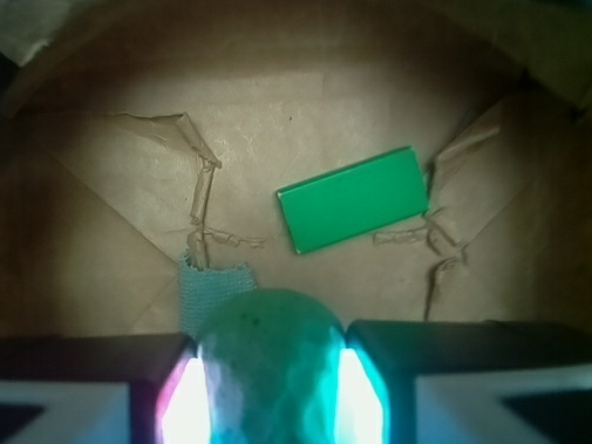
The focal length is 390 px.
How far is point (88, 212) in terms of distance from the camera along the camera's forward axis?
6.52 inches

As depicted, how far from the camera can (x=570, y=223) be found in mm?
175

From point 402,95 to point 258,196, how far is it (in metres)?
0.077

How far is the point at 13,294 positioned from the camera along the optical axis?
6.44 inches

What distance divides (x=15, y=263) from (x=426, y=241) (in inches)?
7.50

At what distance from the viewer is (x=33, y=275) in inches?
6.52

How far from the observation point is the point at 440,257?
0.185 metres

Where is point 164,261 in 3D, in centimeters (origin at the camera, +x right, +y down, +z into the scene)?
(-5.9, 1.8, 17.1)

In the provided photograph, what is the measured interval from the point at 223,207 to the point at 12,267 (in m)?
0.103

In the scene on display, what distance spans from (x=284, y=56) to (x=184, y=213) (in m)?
0.080

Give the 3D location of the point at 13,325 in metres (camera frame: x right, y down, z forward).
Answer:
(-0.132, 0.049, 0.164)

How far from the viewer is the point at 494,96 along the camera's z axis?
0.175 meters

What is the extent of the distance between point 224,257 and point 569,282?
0.518 ft

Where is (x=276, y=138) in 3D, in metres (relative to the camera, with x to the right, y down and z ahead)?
(-0.009, -0.037, 0.172)

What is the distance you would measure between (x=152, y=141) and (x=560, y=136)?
177 mm

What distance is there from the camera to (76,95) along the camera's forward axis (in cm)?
15.7

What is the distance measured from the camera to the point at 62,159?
162 mm

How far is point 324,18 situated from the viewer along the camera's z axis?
15.3 centimetres
